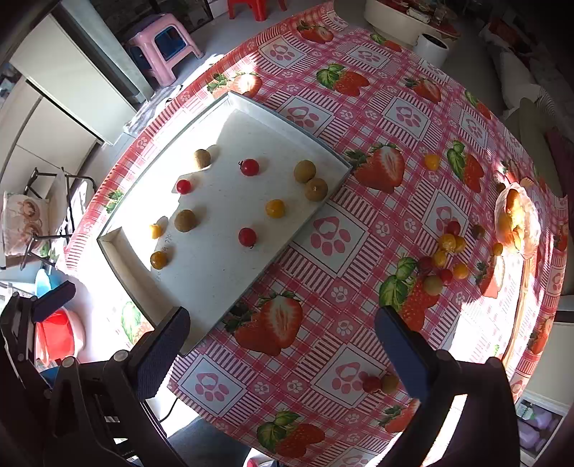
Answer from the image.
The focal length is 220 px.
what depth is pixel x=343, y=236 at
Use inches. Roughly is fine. 10
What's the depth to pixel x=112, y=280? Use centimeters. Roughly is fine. 26
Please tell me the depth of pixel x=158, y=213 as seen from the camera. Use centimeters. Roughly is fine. 27
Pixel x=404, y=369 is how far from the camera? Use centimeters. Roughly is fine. 7
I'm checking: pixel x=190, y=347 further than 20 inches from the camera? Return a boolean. false
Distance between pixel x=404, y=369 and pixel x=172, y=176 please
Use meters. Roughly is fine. 0.32
